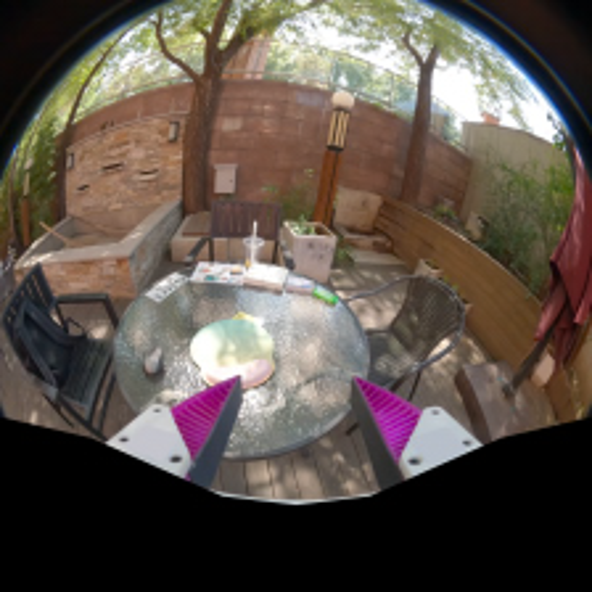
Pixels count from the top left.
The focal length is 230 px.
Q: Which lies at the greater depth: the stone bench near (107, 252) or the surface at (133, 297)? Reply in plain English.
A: The surface at (133, 297) is further.
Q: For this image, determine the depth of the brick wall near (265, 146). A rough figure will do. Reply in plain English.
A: Maybe 3.0 m.
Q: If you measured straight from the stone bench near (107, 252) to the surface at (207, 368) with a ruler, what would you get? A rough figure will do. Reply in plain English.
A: The distance is about 1.8 m.
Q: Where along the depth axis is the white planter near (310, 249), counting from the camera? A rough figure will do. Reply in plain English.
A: The depth is 2.1 m.
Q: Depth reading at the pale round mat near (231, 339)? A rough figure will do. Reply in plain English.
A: I'd say 0.6 m.
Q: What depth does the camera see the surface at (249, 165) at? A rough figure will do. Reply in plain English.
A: 3.1 m or so.
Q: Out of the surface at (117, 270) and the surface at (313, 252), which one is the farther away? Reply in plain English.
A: The surface at (313, 252) is farther.
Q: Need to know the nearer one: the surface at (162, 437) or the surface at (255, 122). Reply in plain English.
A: It looks like the surface at (162, 437) is nearer.
